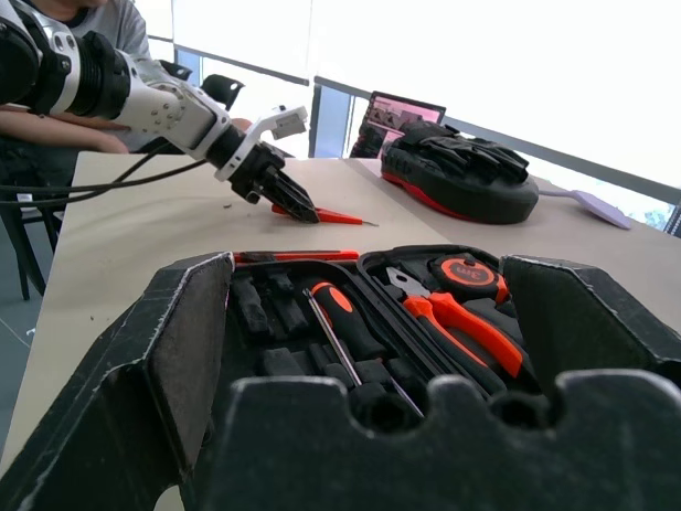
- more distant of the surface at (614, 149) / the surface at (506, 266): The surface at (614, 149).
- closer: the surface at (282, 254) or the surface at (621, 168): The surface at (282, 254).
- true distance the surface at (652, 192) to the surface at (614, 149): 11 centimetres.
